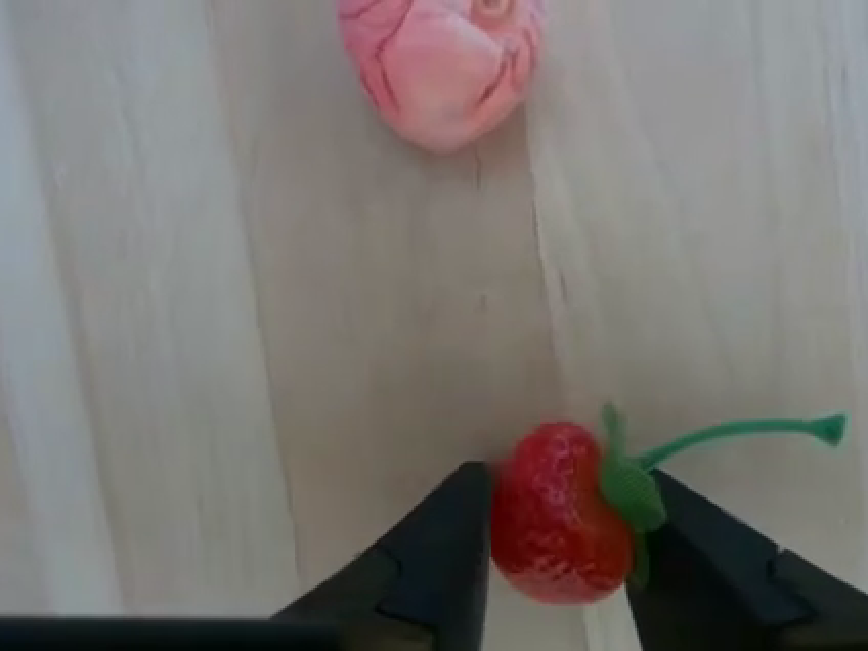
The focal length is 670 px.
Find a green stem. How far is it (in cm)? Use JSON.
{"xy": [735, 432], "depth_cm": 9.8}
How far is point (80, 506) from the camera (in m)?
0.105
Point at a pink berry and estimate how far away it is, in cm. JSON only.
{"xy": [441, 60], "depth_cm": 8.5}
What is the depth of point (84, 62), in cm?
9.9
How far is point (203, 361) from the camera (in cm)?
10.3
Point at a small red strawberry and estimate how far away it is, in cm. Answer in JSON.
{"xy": [557, 510], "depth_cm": 8.9}
